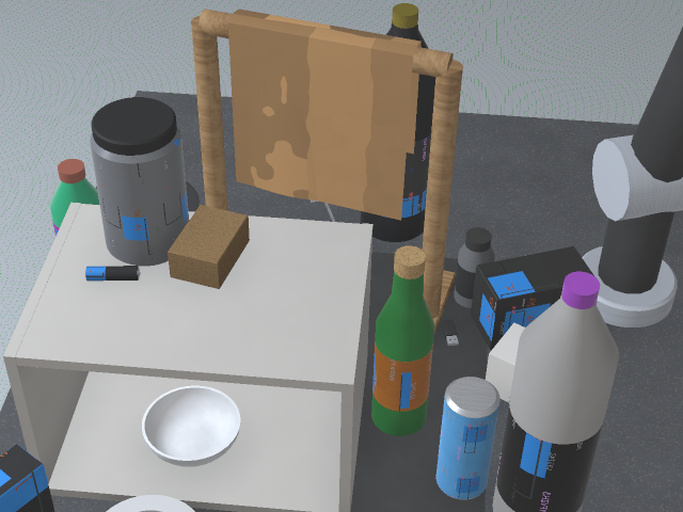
depth order the jar at pixel column 139, row 178 vs the bowl at pixel column 191, row 426 - farther = bowl
the box at pixel column 520, row 289 z-depth (feet) = 4.3
distance between the box at pixel column 520, row 289 and the bowl at pixel column 191, row 426 (feet) = 1.3
